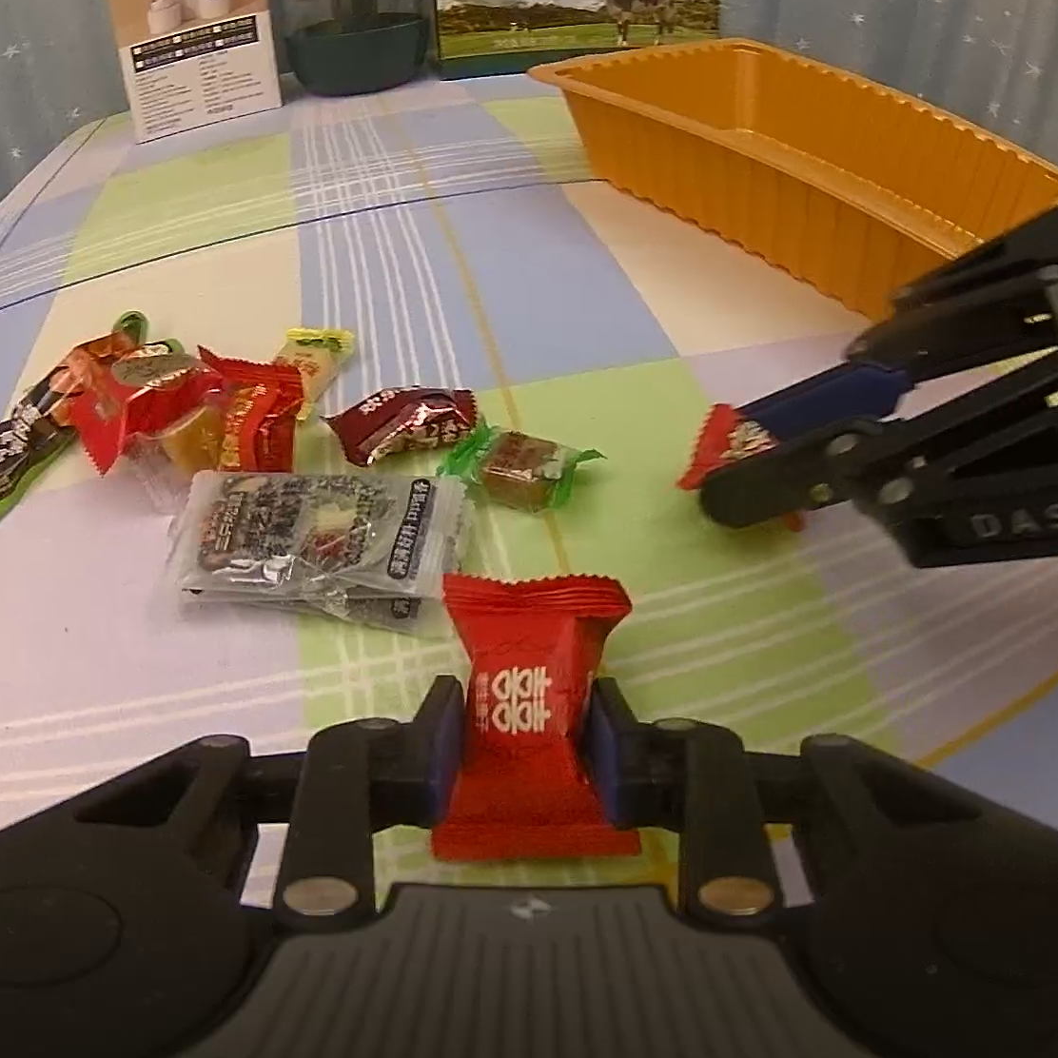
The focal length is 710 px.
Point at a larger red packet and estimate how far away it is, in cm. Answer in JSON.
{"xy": [523, 796], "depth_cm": 13.3}
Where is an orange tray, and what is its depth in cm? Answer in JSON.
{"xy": [766, 156], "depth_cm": 25.8}
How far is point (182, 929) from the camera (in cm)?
5.1
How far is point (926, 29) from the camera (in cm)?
79.7
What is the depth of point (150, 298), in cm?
31.0
